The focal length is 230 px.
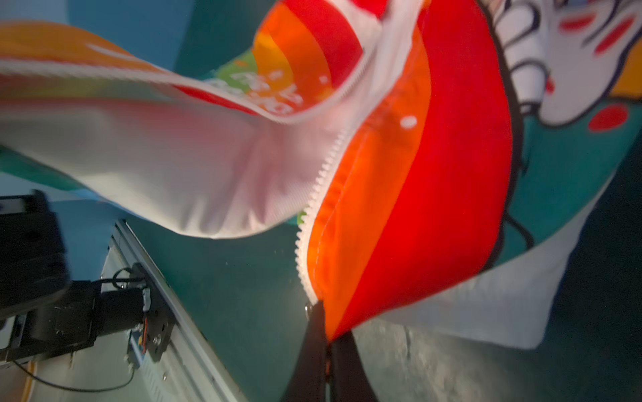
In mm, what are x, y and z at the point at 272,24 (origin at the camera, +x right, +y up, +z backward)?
(-61, 184, -275)

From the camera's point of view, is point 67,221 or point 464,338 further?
point 67,221

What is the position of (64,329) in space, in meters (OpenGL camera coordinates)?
(-0.334, -0.174, -0.291)

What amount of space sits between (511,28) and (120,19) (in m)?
0.751

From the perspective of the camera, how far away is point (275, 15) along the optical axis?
10.69 inches

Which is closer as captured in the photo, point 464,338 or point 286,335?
point 464,338

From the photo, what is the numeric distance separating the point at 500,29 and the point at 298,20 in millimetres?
193

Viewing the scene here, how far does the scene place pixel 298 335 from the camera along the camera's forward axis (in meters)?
0.229

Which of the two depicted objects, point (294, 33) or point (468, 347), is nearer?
point (468, 347)

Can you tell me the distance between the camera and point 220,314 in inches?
12.06

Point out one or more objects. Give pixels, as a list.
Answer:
- zipper (314,204)

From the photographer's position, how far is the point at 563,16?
0.401 feet

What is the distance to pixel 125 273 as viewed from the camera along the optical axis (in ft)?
1.588

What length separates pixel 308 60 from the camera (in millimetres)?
233

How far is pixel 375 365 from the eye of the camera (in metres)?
0.183

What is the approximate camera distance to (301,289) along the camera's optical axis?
0.779ft

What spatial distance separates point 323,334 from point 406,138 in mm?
92

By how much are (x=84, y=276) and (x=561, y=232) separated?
0.898 metres
